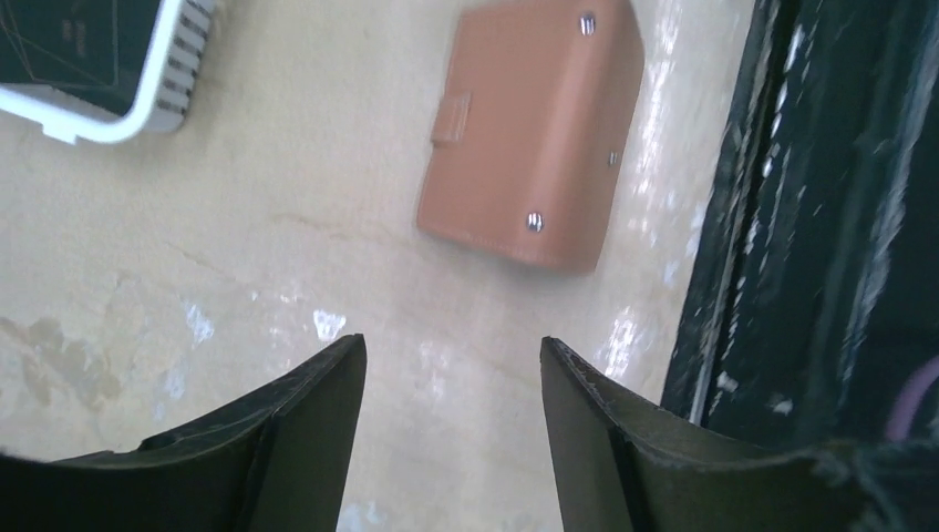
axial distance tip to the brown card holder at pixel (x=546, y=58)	95 mm
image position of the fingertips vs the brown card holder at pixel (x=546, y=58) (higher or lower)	lower
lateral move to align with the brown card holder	34 mm to the right
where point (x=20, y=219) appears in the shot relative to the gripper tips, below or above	above
